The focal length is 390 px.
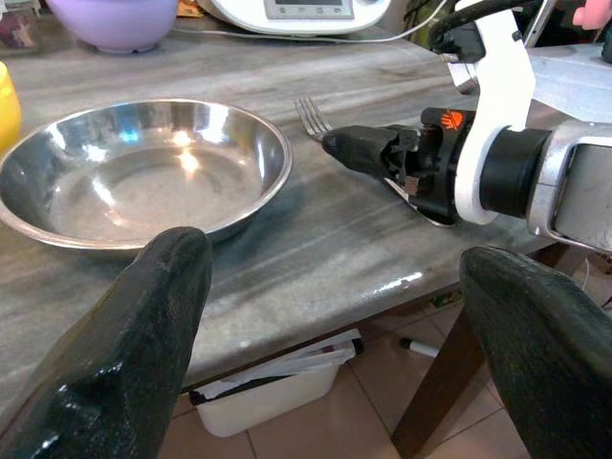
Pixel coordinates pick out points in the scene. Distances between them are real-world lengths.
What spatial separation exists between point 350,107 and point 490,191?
21.8cm

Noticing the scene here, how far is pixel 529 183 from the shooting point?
7.24 inches

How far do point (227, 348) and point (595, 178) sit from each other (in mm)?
176

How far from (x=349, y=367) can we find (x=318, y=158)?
76.6 cm

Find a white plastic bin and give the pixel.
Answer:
(278, 392)

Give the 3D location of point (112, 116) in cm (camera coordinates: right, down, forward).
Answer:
(-13.9, -7.7, 26.9)

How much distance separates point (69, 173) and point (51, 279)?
0.264 feet

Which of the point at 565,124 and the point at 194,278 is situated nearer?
the point at 194,278

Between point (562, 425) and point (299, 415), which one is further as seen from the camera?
point (299, 415)

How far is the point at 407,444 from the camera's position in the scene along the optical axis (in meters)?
0.768

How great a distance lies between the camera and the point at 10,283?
0.190 meters

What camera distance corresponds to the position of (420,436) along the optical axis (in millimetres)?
717

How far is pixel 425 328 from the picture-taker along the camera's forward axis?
106.1 cm

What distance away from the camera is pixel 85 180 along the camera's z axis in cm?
24.6

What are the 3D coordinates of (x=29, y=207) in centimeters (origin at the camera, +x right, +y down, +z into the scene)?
(-15.2, -1.0, 20.7)

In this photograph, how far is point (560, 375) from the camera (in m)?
0.064

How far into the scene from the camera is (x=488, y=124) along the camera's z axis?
0.628 feet

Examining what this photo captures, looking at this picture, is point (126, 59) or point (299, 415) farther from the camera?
point (299, 415)
